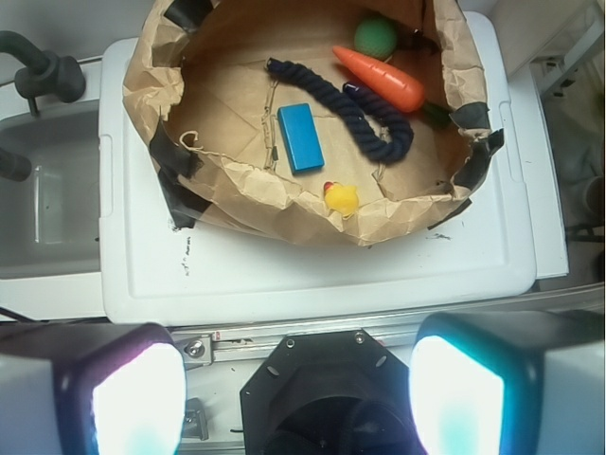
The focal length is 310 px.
distance from camera to the block at pixel (300, 137)? Use centimetres. No need to be exact.
29 centimetres
Could you estimate how far the duck at pixel (341, 197) is from the camera? Use centimetres. No need to be exact.
28 centimetres
Measure how far the spot at (39, 315) and the duck at pixel (341, 197) are from each other. Use centimetres. No need to be exact.
34 centimetres
What depth does the camera see the spot at (394, 165) at? Use centimetres. No need to be exact.
29 centimetres
Let me know the depth of the spot at (311, 136). Use centimetres. No need to be exact.
29 centimetres
i need the depth for the spot at (326, 69)
Use centimetres. No need to be exact.
30 centimetres
Quick one: depth of the spot at (201, 230)? Use centimetres. No need to be exact.
30 centimetres
